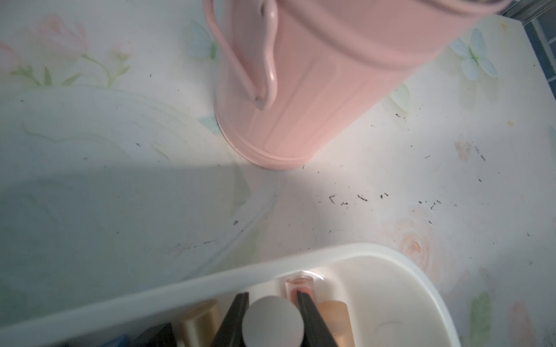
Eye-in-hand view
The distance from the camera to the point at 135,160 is 4.8 inches.
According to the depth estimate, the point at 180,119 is 5.3 inches from the camera.
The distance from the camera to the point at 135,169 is 4.7 inches.
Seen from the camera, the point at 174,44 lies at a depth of 5.7 inches.
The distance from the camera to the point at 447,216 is 7.8 inches.
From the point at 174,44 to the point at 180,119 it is 2.2 inches.
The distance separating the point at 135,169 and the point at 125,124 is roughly 1.1 inches.
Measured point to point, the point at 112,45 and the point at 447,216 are 12.4 inches apart.
